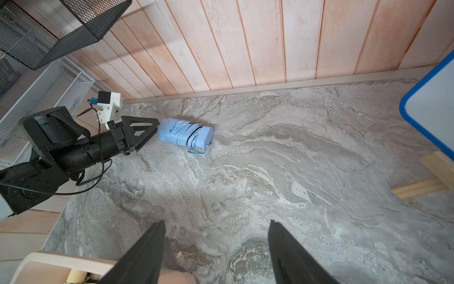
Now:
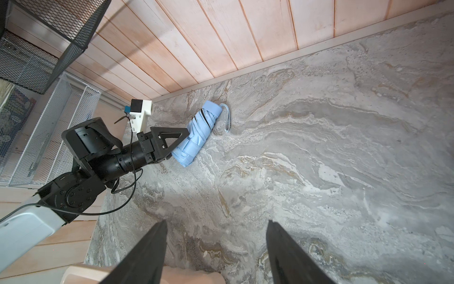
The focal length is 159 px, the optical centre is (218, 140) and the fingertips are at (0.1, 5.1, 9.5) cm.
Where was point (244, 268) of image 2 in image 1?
[215, 270]
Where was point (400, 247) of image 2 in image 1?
[348, 256]
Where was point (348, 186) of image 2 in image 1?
[313, 202]
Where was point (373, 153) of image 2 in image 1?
[335, 177]
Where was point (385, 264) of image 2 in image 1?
[335, 270]
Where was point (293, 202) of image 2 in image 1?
[267, 211]
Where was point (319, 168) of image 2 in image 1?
[292, 184]
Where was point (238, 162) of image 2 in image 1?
[222, 170]
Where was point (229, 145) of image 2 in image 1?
[216, 153]
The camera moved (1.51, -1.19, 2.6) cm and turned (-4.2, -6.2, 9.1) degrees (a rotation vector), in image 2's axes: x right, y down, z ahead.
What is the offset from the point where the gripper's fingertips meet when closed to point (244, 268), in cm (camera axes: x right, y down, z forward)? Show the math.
Same point in image 1: (215, 270)
Lens distortion: small
With the camera's turn undone = (215, 270) rotated by (4.2, 6.2, -9.1) degrees = (251, 250)
Disparity in y = 250 - 268 = -18 px
Pixels from centre = 250 - 140 = 110 px
Depth = (focal length × move down - pixels from centre × move ahead) / disparity = (159 × (-1.19) - 110 × 2.6) / (-18) = (-189.21 - 286) / (-18) = -475.21 / (-18) = 26.4 cm
Right of the camera ≈ 4.4 cm
Down from the camera ≈ 19.9 cm
From the fingertips = (right, down, depth) - fingertips = (4.4, 19.9, 26.4) - (0.1, 5.1, 9.5) = (4.3, 14.8, 16.9) cm
Would closing now pinch that exact spot? no
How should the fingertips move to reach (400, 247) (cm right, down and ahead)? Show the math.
Same point in image 1: (348, 256)
Lens distortion: small, but non-square pixels can throw off triangulation
Depth ≈ 18.1 cm
Right of the camera ≈ 20.9 cm
Down from the camera ≈ 11.4 cm
From the fingertips = (right, down, depth) - fingertips = (20.9, 11.4, 18.1) - (0.1, 5.1, 9.5) = (20.8, 6.3, 8.6) cm
Would closing now pinch that exact spot? no
